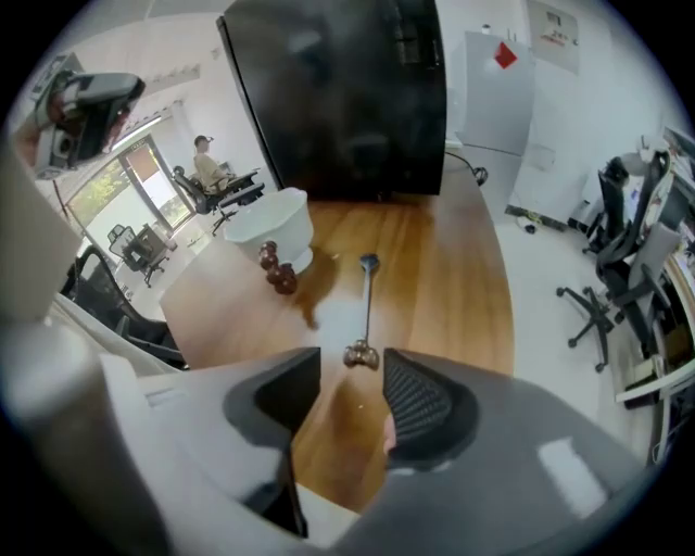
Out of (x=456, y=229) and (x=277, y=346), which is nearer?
(x=277, y=346)

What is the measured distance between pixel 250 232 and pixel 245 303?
94 millimetres

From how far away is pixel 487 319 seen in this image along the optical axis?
0.418ft

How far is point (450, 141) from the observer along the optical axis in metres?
0.56

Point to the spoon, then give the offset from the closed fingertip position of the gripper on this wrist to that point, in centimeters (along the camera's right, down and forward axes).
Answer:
(367,308), offset (2.5, -1.6, 5.6)

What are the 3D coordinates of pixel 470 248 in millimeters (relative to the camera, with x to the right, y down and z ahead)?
(160, -32, 187)

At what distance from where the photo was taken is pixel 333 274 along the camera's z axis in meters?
0.20

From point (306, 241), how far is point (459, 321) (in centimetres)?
18.4

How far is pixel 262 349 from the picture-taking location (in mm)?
152

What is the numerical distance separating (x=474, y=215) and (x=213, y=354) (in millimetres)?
432

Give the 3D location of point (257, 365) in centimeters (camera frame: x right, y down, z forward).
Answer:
(-4.3, 4.3, 6.4)

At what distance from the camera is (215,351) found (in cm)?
15.6

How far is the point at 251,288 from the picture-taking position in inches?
8.40

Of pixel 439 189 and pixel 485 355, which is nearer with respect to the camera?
pixel 485 355

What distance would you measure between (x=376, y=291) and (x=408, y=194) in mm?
236

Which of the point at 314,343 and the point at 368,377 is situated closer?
the point at 368,377

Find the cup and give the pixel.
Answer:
(272, 226)

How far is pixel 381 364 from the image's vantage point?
4.98 inches

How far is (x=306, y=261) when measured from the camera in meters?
0.22
